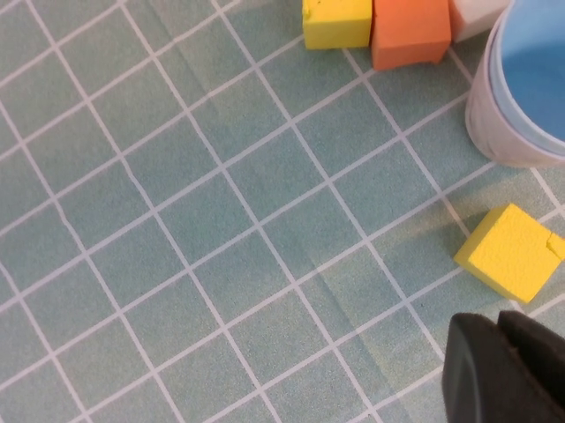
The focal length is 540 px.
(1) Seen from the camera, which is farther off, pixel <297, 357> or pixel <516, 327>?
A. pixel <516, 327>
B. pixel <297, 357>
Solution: B.
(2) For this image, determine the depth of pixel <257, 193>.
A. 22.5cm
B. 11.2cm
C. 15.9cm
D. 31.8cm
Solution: D.
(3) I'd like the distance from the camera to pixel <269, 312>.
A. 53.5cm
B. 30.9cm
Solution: B.
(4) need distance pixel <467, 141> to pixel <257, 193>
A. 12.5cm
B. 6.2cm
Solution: A.
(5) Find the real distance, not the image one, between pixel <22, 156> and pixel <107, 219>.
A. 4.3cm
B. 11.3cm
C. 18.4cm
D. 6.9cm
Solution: D.
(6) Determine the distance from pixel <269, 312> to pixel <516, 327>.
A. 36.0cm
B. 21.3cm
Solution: B.
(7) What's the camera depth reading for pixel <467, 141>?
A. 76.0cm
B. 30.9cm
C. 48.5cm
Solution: B.
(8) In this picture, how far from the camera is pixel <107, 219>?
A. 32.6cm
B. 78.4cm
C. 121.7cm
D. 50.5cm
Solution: A.
